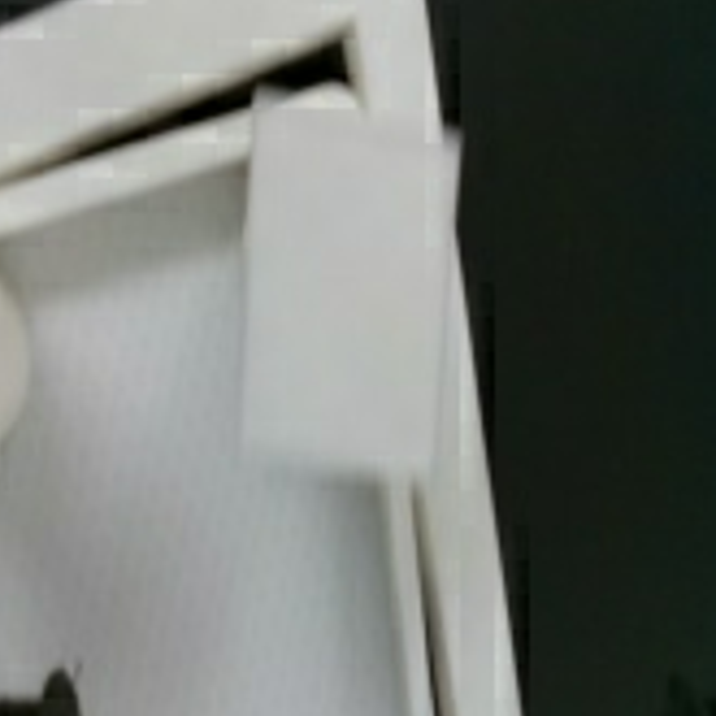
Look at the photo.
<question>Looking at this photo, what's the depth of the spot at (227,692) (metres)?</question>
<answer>about 0.232 metres</answer>
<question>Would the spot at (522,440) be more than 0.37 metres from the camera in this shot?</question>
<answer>nope</answer>
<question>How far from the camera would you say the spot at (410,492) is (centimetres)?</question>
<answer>about 21.4 centimetres</answer>
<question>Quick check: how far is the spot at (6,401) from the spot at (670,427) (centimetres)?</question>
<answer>about 22.1 centimetres</answer>
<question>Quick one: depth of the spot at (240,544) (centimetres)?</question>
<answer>about 22.9 centimetres</answer>
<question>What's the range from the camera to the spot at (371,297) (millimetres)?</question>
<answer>about 105 millimetres</answer>
